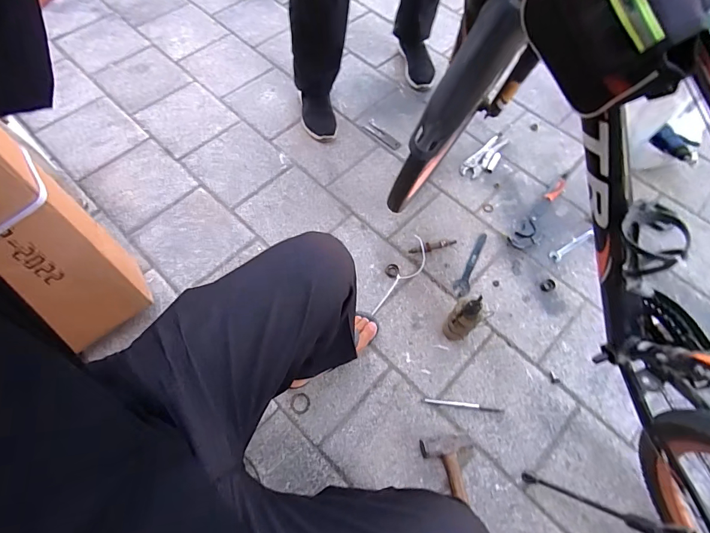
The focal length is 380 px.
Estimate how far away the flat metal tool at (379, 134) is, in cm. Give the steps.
Edges: (366, 124), (399, 148)
Actual size across the line of sight ≈ 13.7 cm
Apparent size = √((399 - 366)² + (148 - 124)²) = 41 px
Depth = focal length × actual size / apparent size = 380 × 13.7 / 41 = 127.0 cm
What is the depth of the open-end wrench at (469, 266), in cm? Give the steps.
Edges: (487, 236), (456, 297)
Actual size across the line of sight ≈ 19.2 cm
Apparent size = √((487 - 456)² + (297 - 236)²) = 68 px
Depth = focal length × actual size / apparent size = 380 × 19.2 / 68 = 107.3 cm
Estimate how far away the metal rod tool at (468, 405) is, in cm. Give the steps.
Edges: (422, 399), (503, 410)
Actual size across the line of sight ≈ 19.3 cm
Apparent size = √((503 - 422)² + (410 - 399)²) = 82 px
Depth = focal length × actual size / apparent size = 380 × 19.3 / 82 = 89.4 cm
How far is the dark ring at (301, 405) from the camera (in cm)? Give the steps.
Edges: (300, 392), (300, 415)
Actual size across the line of sight ≈ 5.3 cm
Apparent size = 415 - 392 = 23 px
Depth = focal length × actual size / apparent size = 380 × 5.3 / 23 = 87.6 cm
